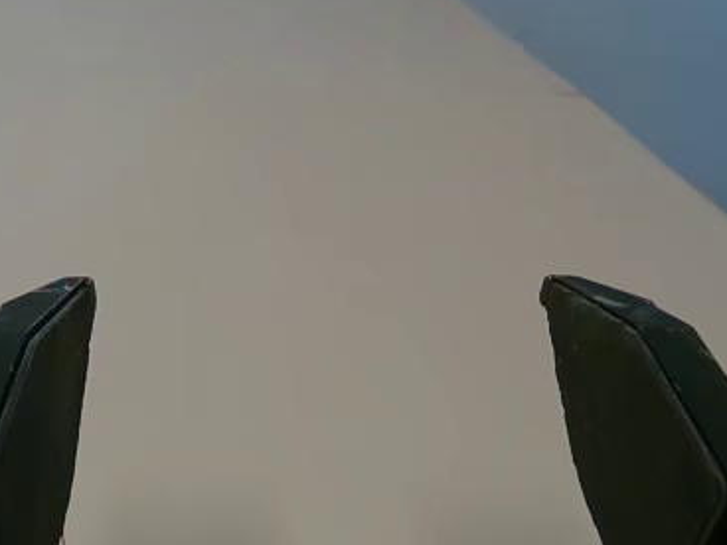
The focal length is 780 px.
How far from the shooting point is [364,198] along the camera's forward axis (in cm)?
32.1

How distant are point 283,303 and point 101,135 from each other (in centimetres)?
13.5

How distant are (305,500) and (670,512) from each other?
0.12 metres

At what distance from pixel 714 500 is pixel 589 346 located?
0.03 metres

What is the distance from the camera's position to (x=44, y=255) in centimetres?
25.3

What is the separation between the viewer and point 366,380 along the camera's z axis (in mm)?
233

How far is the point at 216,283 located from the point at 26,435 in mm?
172

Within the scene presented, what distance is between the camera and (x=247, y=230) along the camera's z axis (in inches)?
11.35

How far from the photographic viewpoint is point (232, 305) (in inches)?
9.85

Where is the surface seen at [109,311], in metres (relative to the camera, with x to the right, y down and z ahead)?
(-0.080, 0.012, 0.238)

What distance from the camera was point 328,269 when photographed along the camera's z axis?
0.28 m

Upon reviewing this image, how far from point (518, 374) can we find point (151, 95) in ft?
0.75

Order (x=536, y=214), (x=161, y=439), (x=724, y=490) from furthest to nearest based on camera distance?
(x=536, y=214)
(x=161, y=439)
(x=724, y=490)

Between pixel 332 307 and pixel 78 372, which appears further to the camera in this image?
pixel 332 307

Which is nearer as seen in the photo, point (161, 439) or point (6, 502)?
point (6, 502)

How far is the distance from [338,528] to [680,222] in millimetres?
228

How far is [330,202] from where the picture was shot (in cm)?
31.5

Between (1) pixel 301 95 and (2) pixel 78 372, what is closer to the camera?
(2) pixel 78 372

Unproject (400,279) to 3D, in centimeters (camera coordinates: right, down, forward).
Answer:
(1.2, 0.2, 27.8)

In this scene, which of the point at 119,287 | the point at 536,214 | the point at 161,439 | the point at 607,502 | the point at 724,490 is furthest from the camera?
the point at 536,214

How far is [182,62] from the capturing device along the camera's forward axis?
0.41m

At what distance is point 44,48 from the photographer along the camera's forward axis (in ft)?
1.31

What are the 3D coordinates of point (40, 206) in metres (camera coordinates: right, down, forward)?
(-0.120, -0.025, 0.276)
